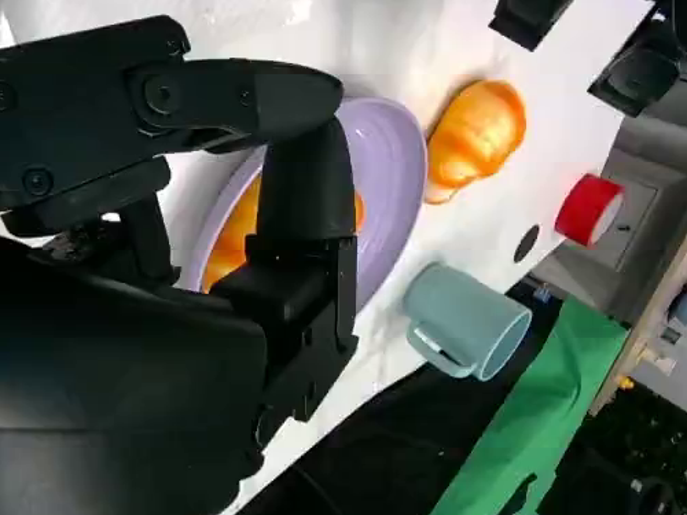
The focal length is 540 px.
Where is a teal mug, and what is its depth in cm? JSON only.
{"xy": [465, 322], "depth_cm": 47.1}
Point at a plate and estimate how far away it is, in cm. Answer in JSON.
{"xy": [390, 199], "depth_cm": 38.7}
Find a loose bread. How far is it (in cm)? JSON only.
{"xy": [478, 151], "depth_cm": 39.3}
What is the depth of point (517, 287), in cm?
110.3
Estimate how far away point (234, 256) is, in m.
0.291
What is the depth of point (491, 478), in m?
0.843
